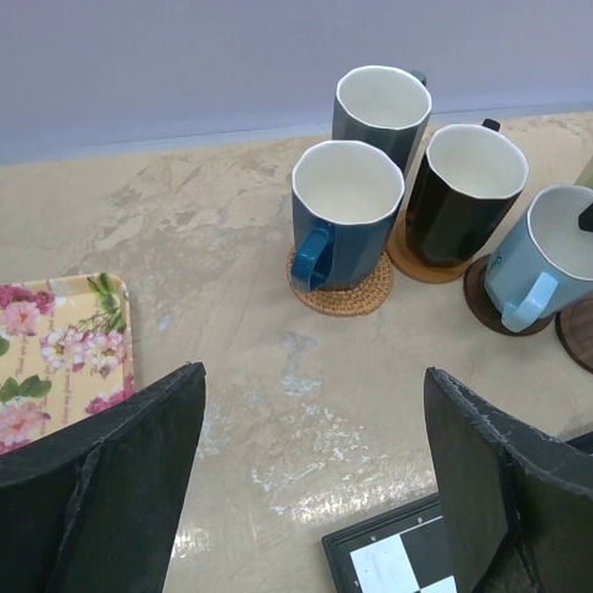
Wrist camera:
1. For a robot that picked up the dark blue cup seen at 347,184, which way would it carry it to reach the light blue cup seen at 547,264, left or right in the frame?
right
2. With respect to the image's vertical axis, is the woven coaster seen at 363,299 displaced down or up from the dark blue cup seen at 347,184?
down
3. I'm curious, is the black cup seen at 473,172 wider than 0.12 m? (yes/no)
no
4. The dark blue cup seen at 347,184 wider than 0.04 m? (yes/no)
yes
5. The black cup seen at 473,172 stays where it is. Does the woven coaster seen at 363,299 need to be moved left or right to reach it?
right
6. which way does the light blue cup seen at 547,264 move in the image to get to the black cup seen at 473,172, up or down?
up
